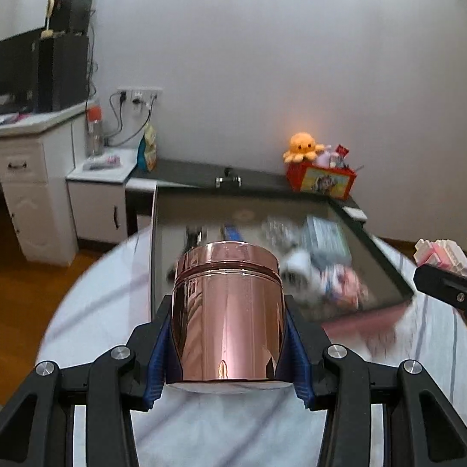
1. Checking: how far is the pale striped cloth from my camera right now in m? Digits only.
0.228
2. What's the actual width across the ringed lid in m? Digits only.
0.040
3. So how far is the ringed lid at pixel (228,312) from the shallow black-framed tray at pixel (369,247) in m? Digits only.
0.308
4. Give the depth of the shallow black-framed tray relative to the camera. Answer in m. Digits only.
0.320
